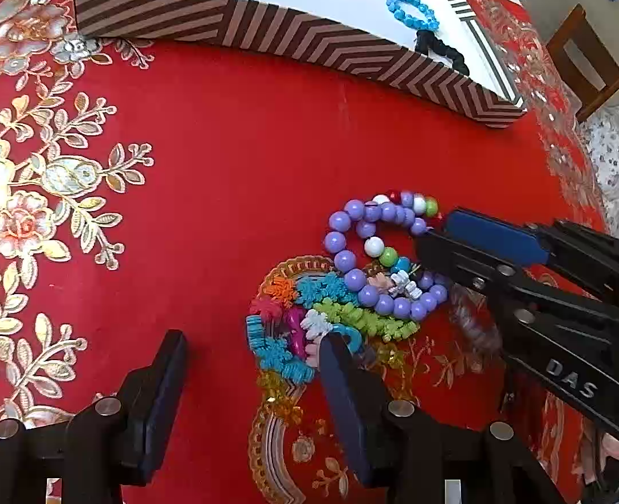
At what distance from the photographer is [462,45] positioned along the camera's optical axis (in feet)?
0.95

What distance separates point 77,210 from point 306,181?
10.3 cm

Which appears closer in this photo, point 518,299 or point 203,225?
point 518,299

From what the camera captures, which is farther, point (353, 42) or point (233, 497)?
point (353, 42)

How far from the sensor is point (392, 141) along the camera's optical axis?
20.1 centimetres

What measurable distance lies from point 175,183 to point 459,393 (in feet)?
0.60

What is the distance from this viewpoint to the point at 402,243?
0.18m

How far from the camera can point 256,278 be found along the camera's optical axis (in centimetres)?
14.3

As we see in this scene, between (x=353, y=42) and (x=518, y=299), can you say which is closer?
(x=518, y=299)

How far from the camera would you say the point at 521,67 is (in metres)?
0.39

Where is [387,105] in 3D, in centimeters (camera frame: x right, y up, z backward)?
(5.2, 9.3, -21.0)

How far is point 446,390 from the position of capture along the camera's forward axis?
0.568 feet

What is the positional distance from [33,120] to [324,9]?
0.21 m

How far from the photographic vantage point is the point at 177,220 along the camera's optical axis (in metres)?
0.14

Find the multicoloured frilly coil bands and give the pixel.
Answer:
(303,307)

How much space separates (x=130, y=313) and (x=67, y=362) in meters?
0.03

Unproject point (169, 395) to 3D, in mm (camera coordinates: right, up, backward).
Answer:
(-38, -40, -88)

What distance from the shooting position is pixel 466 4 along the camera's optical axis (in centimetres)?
27.6
